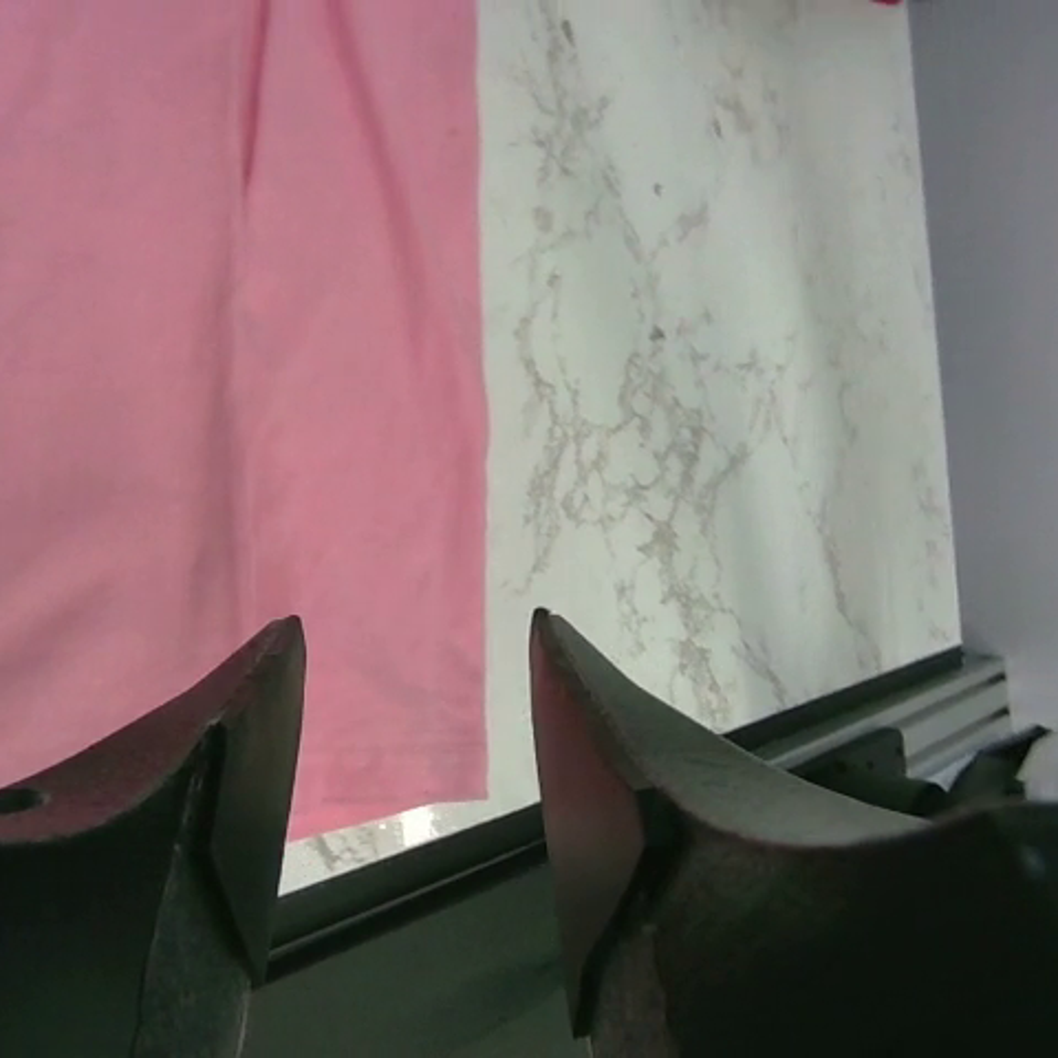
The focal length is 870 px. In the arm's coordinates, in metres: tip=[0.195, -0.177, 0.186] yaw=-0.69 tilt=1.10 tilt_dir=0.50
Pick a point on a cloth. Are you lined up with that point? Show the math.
Cloth: pixel (206, 419)
Going straight down, the gripper lands at: (103, 629)
Error right in the image ≈ 0.034 m
Error up in the image ≈ 0.077 m
Image right, in the arm's axes = (cos(yaw), sin(yaw)) = (cos(-0.69), sin(-0.69)) = (0.771, -0.637)
Image up, in the arm's axes = (-sin(yaw), cos(yaw)) = (0.637, 0.771)
Move = error right * image right + error up * image up = 0.034 * (0.771, -0.637) + 0.077 * (0.637, 0.771) = (0.075, 0.038) m
Goal = tip + move = (0.195, -0.177) + (0.075, 0.038) = (0.270, -0.139) m
Distance to move = sqrt(0.075^2 + 0.038^2) = 0.084 m
Lined up (within 0.02 m)? 0.084 >= 0.02, so no
